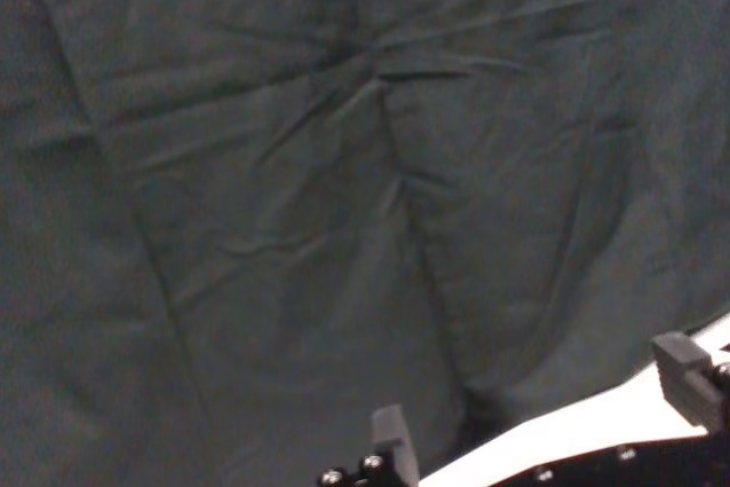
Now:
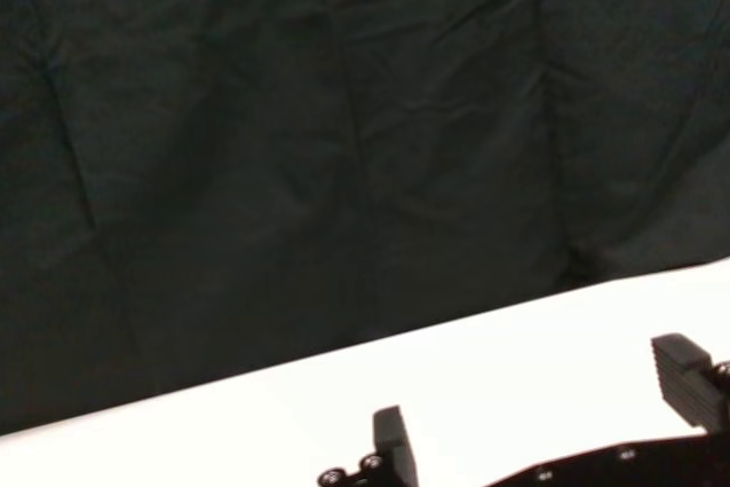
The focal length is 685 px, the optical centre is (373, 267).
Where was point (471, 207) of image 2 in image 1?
[343, 369]
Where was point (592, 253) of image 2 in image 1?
[493, 394]
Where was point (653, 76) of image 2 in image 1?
[529, 174]
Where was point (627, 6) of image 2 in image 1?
[488, 95]
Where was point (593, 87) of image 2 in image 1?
[463, 195]
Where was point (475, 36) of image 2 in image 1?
[314, 147]
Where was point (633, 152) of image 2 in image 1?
[521, 266]
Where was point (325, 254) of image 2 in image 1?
[140, 486]
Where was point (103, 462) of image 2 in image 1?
out of view
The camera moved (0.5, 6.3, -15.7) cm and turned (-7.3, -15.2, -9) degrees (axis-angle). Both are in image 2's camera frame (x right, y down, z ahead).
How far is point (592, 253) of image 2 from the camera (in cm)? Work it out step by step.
In image 1: (493, 394)
Lens distortion: small
With the camera's turn undone = (493, 394) rotated by (7.3, 15.2, 9) degrees = (673, 345)
Parallax in y = 345 - 253 = 92 px
Pixels from centre = 345 - 267 = 78 px
Depth = (focal length · move down - pixels from centre · move ahead) / parallax = (685 · 6.3 - 78 · (-15.7)) / 92 = (4315.5 - (-1224.6)) / 92 = 5540.1 / 92 = 60.2 cm
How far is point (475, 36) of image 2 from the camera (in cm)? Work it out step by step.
In image 1: (314, 147)
Lens distortion: small
With the camera's turn undone = (314, 147) rotated by (7.3, 15.2, 9) degrees = (526, 58)
Parallax in x = 526 - 475 = 51 px
Pixels from centre = 526 - 373 = 153 px
Depth = (focal length · move right - pixels from centre · move ahead) / parallax = (685 · 0.5 - 153 · (-15.7)) / 51 = (342.5 - (-2402.1)) / 51 = 2744.6 / 51 = 53.8 cm
